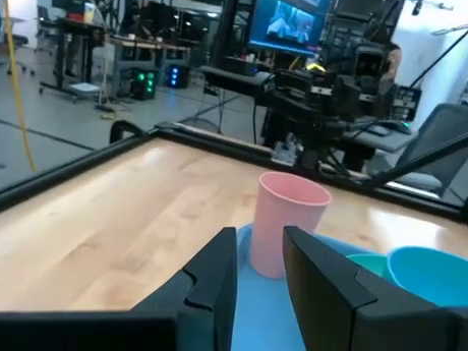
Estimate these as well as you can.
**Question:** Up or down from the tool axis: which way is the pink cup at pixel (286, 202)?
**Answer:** Down.

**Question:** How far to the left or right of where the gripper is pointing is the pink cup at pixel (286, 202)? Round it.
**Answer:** 5cm right.

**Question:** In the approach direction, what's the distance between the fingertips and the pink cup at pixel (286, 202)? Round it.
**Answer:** 23cm.

